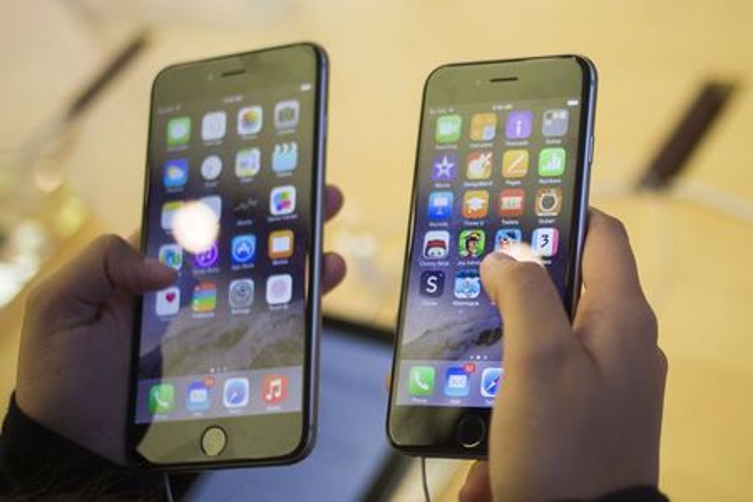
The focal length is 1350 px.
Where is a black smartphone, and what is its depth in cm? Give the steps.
Location: (233, 261)
Endpoints: (216, 466), (250, 54)
Span in pixels = √((250 − 216)² + (466 − 54)²) = 413 px
Physical span ≈ 15.6 cm
Depth = focal length × physical span / span in pixels = 1350 × 15.6 / 413 = 51.0 cm
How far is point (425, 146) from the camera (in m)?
0.501
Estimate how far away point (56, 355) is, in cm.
50.5
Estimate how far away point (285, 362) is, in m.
0.493
